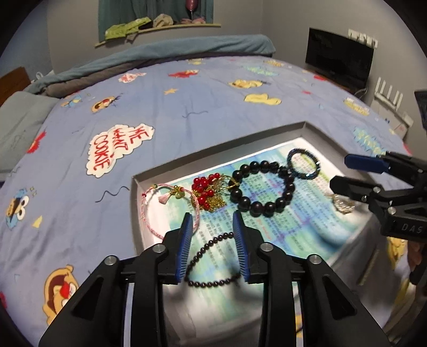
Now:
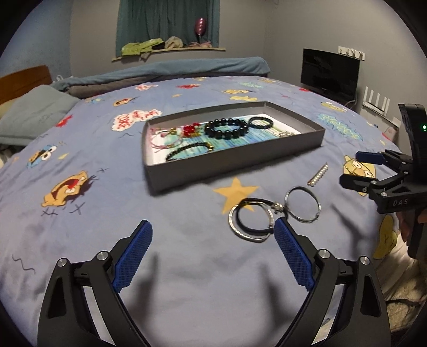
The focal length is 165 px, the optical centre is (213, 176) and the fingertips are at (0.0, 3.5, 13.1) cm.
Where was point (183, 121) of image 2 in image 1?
[191, 166]
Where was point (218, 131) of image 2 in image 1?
[256, 204]
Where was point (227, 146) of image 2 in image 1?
[272, 236]
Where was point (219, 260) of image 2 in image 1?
out of view
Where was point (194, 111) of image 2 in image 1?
[207, 151]
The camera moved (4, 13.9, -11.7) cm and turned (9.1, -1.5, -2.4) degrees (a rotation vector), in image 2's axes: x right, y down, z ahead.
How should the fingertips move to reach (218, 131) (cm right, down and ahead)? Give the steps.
In image 1: (256, 204)
Lens distortion: small
With the camera's turn undone = (256, 204) rotated by (-9.1, 1.5, 2.4) degrees = (261, 234)
Parallax in y = 234 - 131 = 103 px
Pixels from centre = 234 - 176 = 58 px
Depth = (focal length * move down - pixels from centre * move ahead) / parallax = (165 * 13.9 - 58 * (-11.7)) / 103 = (2293.5 - (-678.6)) / 103 = 2972.1 / 103 = 28.9 cm
Right of the camera = (x - centre x) * depth / focal length = (218 - 213) * 28.9 / 165 = 0.9 cm
Down from the camera = (y - centre y) * depth / focal length = (131 - 176) * 28.9 / 165 = -7.9 cm
Offset = (right, down, depth) - fingertips = (0.9, -7.9, 28.9) - (0.0, 3.5, 13.1) = (0.9, -11.4, 15.8) cm
Between the fingers? no
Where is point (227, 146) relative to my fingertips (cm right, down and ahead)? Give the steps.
In image 1: (272, 236)
Lens distortion: small
With the camera's turn undone = (272, 236) rotated by (-9.1, 1.5, 2.4) degrees = (278, 271)
Parallax in y = 271 - 146 = 125 px
Pixels from centre = 271 - 176 = 95 px
Depth = (focal length * move down - pixels from centre * move ahead) / parallax = (165 * 13.9 - 95 * (-11.7)) / 125 = (2293.5 - (-1111.5)) / 125 = 3405 / 125 = 27.2 cm
Right of the camera: about 2.4 cm
Down from the camera: about -5.1 cm
Offset = (right, down, depth) - fingertips = (2.4, -5.1, 27.2) - (0.0, 3.5, 13.1) = (2.4, -8.6, 14.1) cm
Between the fingers? no
